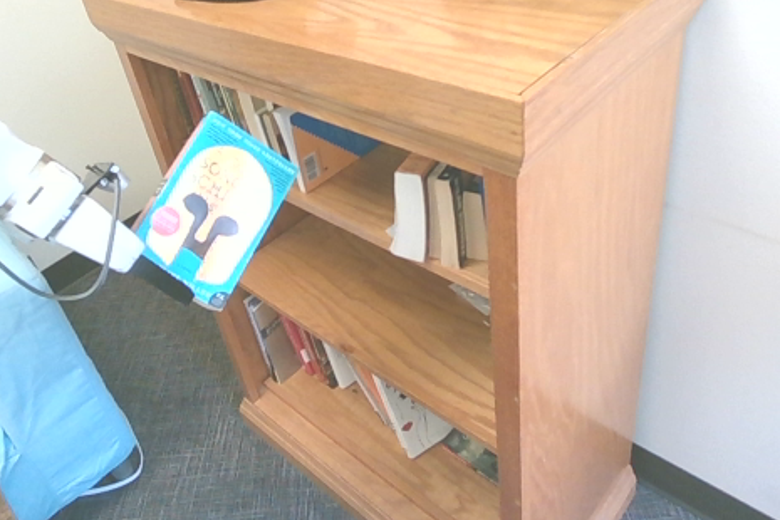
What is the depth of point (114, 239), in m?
0.636
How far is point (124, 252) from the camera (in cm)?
64.0
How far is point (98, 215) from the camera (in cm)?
63.2
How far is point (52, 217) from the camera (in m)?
0.619
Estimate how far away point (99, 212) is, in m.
0.633
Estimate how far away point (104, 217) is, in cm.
63.4
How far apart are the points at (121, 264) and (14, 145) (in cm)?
16.3
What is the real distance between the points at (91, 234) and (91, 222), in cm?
1.1
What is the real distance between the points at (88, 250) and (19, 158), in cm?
12.1
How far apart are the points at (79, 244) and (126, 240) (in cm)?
4.2
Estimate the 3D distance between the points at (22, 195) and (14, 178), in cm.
1.8
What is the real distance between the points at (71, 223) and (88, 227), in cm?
1.6
